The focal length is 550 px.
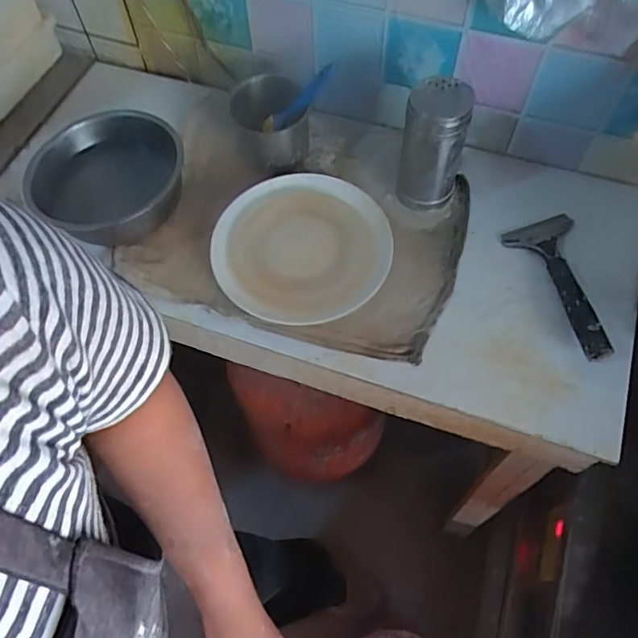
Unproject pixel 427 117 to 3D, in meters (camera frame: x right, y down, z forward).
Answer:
(0.121, -0.225, 0.608)

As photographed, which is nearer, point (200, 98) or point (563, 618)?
point (563, 618)

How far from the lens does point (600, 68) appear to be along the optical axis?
0.645 m

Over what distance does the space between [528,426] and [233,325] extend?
358mm

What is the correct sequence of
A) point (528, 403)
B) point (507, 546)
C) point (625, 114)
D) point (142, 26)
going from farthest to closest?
1. point (507, 546)
2. point (142, 26)
3. point (625, 114)
4. point (528, 403)

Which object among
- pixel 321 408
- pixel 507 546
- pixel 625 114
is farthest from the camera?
pixel 507 546

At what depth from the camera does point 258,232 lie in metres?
0.701

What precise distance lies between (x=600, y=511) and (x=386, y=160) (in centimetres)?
54.1

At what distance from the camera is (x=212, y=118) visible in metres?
0.786

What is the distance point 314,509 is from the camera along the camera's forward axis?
1305 millimetres

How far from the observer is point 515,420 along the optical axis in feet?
1.981

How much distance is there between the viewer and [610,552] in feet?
2.223

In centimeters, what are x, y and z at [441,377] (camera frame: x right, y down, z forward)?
(14.1, 6.8, 63.1)

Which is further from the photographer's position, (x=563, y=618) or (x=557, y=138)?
(x=557, y=138)

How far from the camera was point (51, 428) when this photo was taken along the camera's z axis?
25.3cm

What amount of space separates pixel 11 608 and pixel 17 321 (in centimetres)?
12.3

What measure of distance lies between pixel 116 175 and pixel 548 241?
58.3 centimetres

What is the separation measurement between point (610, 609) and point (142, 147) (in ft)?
2.685

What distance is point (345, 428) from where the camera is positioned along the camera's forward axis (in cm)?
97.1

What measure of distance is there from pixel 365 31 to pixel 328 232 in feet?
0.812

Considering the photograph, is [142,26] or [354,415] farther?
[354,415]

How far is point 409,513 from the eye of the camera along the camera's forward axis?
1252mm

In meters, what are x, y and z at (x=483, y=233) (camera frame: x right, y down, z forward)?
(0.219, -0.114, 0.728)
